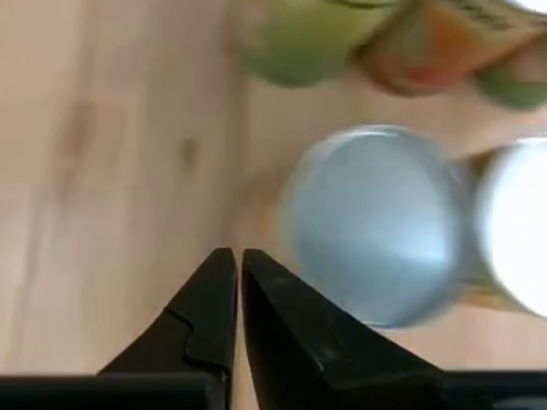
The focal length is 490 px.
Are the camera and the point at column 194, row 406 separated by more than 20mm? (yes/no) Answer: yes
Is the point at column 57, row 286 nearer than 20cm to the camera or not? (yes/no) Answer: no
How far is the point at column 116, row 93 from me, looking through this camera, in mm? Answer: 284
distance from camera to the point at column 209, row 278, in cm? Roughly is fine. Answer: 9
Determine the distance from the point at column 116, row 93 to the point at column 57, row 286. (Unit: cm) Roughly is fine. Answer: 12
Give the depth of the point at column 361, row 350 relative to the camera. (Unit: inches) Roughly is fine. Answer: 3
